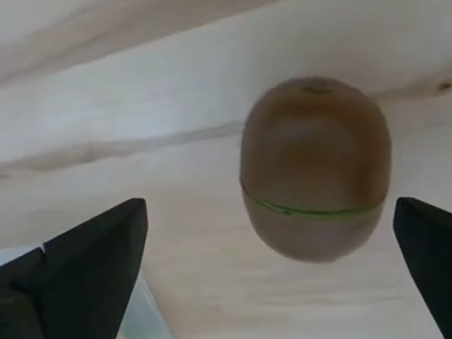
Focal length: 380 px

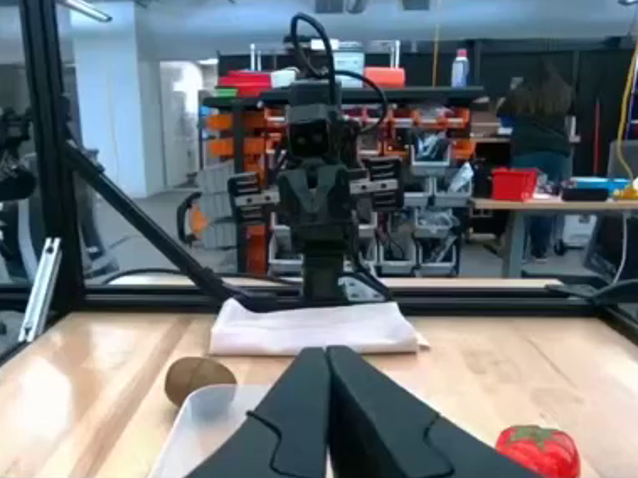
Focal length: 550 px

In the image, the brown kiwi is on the left.
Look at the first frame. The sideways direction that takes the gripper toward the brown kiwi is right.
